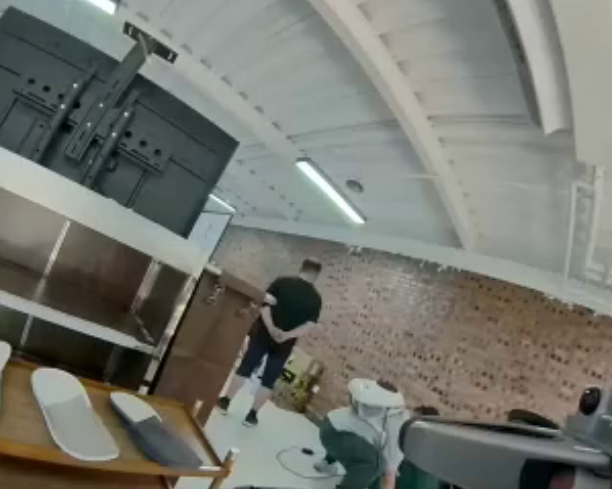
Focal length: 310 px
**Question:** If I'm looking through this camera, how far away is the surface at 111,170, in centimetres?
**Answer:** 112.3 cm

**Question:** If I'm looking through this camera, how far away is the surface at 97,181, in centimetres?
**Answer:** 105.2 cm

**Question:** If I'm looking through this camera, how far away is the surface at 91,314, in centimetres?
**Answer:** 73.0 cm

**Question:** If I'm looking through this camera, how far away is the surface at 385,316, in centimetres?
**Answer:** 391.3 cm

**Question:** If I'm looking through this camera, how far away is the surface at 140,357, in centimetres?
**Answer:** 84.8 cm

